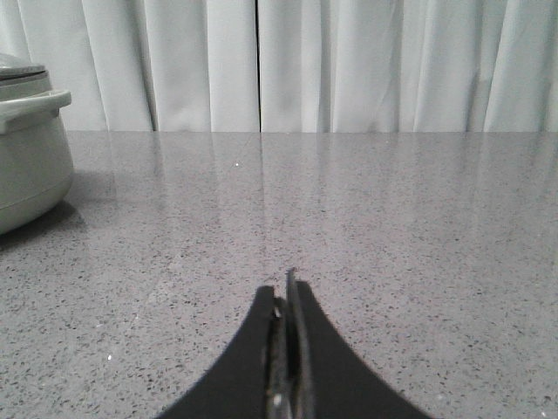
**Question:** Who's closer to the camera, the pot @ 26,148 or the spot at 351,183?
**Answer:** pot @ 26,148

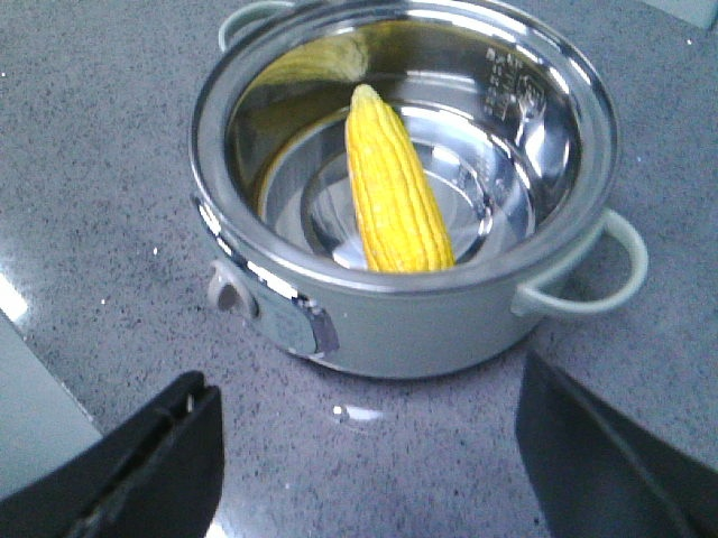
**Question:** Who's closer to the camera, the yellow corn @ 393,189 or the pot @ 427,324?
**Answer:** pot

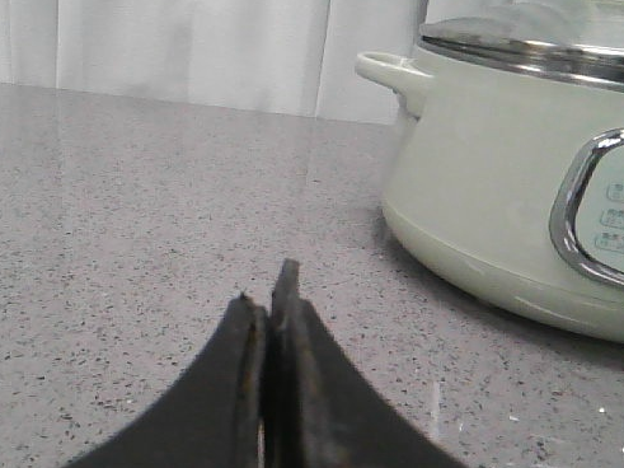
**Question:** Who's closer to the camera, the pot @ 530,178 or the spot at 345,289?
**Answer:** pot @ 530,178

